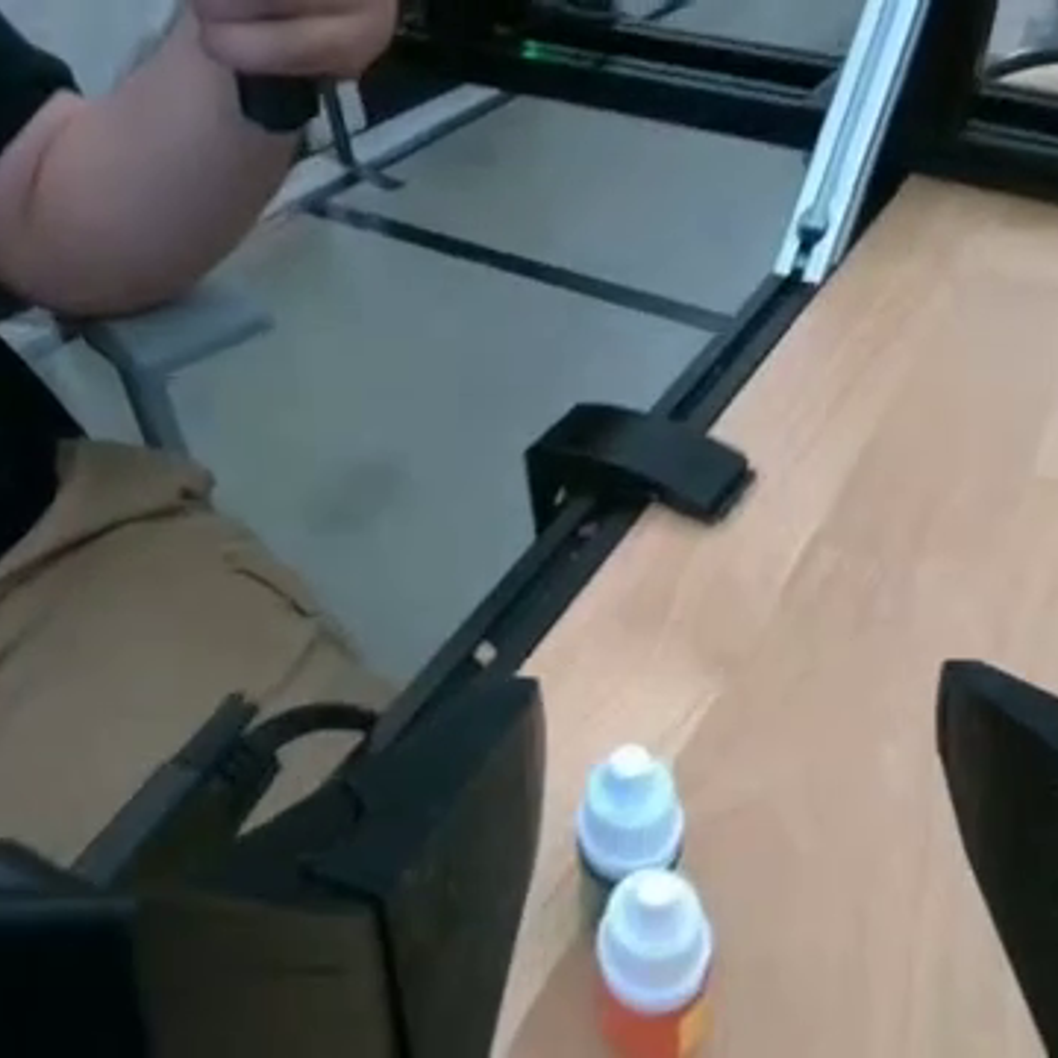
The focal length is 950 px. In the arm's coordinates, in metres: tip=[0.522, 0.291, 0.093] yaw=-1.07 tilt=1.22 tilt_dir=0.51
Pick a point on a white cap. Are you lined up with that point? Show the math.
White cap: at (653, 930)
Going straight down, the gripper lands at: (725, 1018)
Offset right in the image ≈ -0.011 m
Offset up in the image ≈ -0.004 m
Image right, in the arm's axes = (cos(yaw), sin(yaw)) = (cos(-1.07), sin(-1.07)) = (0.480, -0.877)
Image up, in the arm's axes = (-sin(yaw), cos(yaw)) = (0.877, 0.480)
Move = offset right × image right + offset up × image up = -0.011 × (0.480, -0.877) + (-0.004) × (0.877, 0.480) = (-0.009, 0.008) m
New position = tip + move = (0.522, 0.291) + (-0.009, 0.008) = (0.513, 0.299) m
Distance to move = √((-0.009)² + 0.008²) = 0.012 m
Lined up (within 0.02 m)? 0.012 < 0.02, so yes
